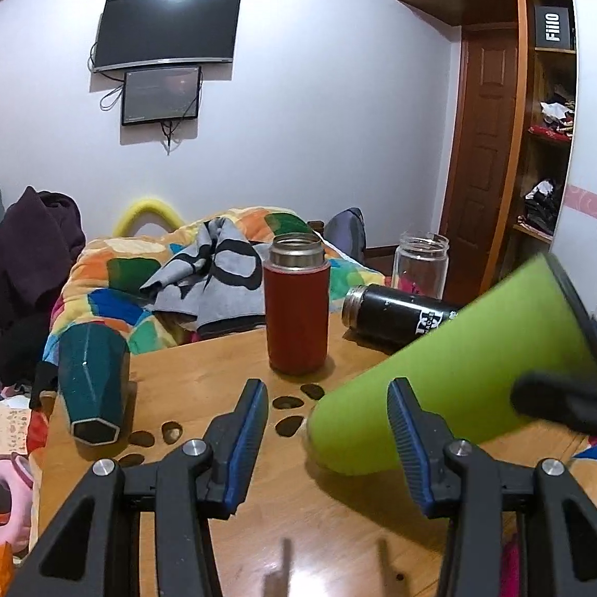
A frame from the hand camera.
<question>A helper must lay a rope straight from the camera to one object. Which requires the longest rope, the teal faceted cup near (92, 381) or the black bottle near (397, 313)?</question>
<answer>the black bottle</answer>
<question>Hit the teal faceted cup near (92, 381) sideways toward the nearest side edge of the frame. Which way is that, right or left?</question>
<answer>left</answer>
<question>If the camera may only move in a straight line, which of the green cup near (460, 356) or the teal faceted cup near (92, 381) is the longer trip to bump?</question>
<answer>the teal faceted cup</answer>
<question>If this photo were mirrored by mistake, on which side of the green cup near (460, 356) would the teal faceted cup near (92, 381) appear, right or left?</question>
<answer>right</answer>
<question>If the black bottle near (397, 313) were moved slightly rightward in the frame, would it get farther from the red open thermos near (297, 308) in the image?</question>
<answer>yes</answer>
<question>Panning a tight window horizontally from the red open thermos near (297, 308) toward the black bottle near (397, 313): is that a pan to the right or left?</question>
<answer>right</answer>
